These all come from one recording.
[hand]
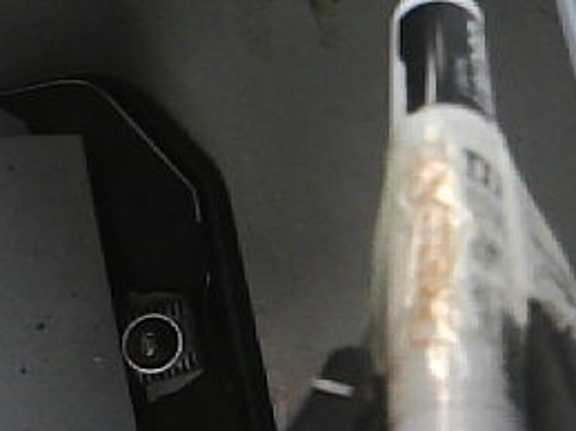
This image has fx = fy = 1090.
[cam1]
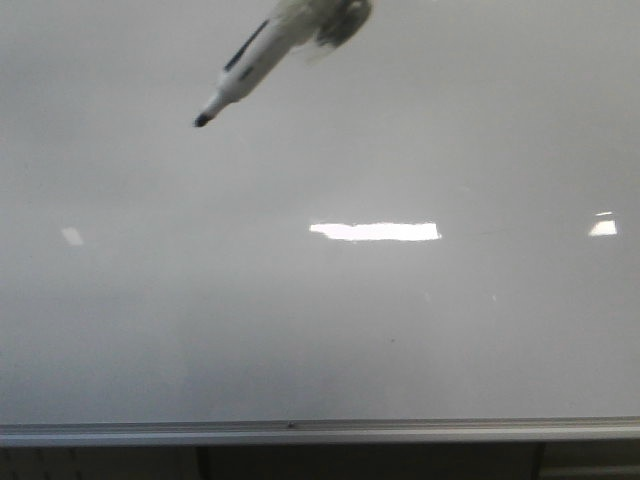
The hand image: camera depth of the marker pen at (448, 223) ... 12.4cm
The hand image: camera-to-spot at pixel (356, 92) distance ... 111.4cm
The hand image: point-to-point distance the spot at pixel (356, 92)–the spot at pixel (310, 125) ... 5.9cm
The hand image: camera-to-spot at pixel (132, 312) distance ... 94.2cm
